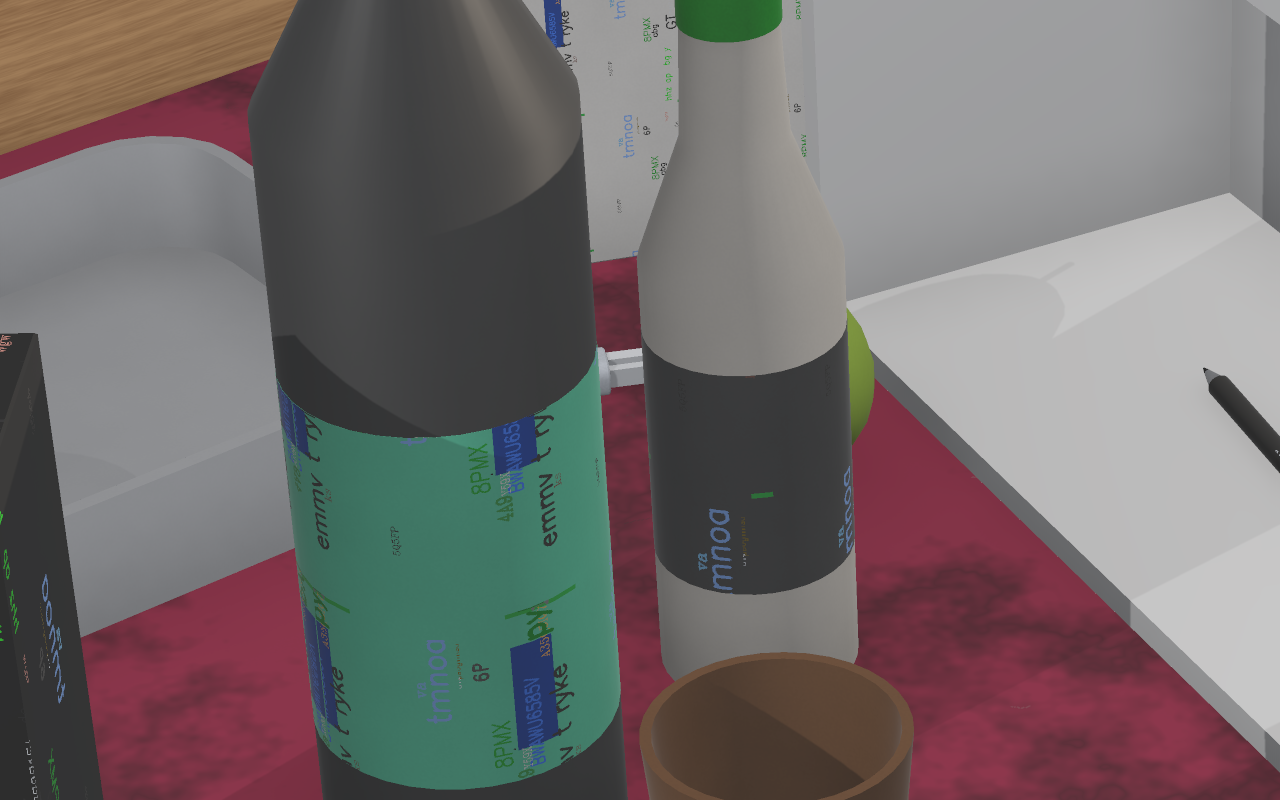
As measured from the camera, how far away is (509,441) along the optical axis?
1.229 meters

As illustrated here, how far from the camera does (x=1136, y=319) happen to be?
154.1 centimetres

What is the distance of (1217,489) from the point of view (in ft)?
4.753

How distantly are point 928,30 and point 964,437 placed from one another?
0.140 m

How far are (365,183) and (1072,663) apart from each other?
31.6 cm

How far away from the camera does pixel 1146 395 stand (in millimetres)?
1499

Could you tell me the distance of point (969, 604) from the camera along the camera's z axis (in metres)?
1.418

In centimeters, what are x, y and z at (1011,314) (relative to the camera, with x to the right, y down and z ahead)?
(12.5, -2.9, 154.8)

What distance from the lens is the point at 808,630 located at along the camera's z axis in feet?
4.490

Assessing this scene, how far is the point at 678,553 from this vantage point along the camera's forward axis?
136.2 centimetres

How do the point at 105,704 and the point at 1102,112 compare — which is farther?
the point at 1102,112

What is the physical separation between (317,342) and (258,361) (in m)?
0.345

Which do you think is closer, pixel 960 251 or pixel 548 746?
pixel 548 746

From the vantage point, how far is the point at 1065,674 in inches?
54.47

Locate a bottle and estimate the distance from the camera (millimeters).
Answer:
[745, 364], 1316 millimeters

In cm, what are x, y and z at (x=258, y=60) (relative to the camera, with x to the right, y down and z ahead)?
(-14.5, -12.9, 175.8)

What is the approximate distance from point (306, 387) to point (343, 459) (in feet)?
0.071
